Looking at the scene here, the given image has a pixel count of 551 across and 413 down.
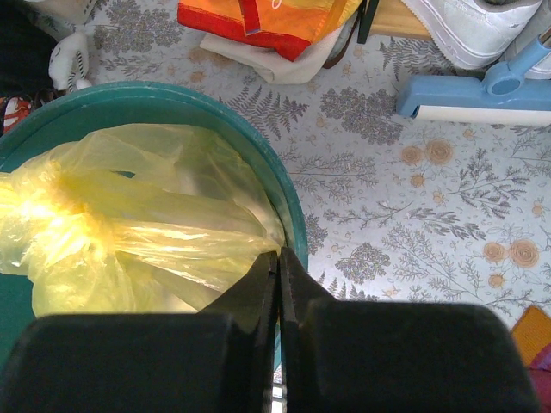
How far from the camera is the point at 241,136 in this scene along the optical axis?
22.5 cm

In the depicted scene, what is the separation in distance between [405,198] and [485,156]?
0.13 m

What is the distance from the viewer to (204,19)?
49.2 cm

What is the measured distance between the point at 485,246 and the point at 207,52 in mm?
509

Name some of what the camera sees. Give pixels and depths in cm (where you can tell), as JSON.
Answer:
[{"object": "blue brush", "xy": [482, 95], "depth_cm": 43.3}, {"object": "bag", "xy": [156, 218]}, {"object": "bin wall", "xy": [287, 203]}]

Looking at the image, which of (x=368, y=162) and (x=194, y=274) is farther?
(x=368, y=162)

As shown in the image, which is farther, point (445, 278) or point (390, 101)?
point (390, 101)

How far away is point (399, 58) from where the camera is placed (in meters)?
0.51

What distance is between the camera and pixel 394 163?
1.598 ft

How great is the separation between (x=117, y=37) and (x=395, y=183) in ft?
1.67

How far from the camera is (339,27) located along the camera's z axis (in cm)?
49.7

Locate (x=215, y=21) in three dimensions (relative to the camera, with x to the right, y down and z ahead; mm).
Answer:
(-90, -279, 488)

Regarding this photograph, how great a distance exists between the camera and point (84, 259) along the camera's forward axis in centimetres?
15.9

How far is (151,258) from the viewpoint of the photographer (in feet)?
0.54

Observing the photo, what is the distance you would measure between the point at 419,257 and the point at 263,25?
1.303ft

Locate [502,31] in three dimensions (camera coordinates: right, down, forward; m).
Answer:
(0.269, -0.215, 0.394)

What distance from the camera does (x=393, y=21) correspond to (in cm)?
49.1

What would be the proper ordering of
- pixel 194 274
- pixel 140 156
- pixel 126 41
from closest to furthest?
pixel 194 274, pixel 140 156, pixel 126 41
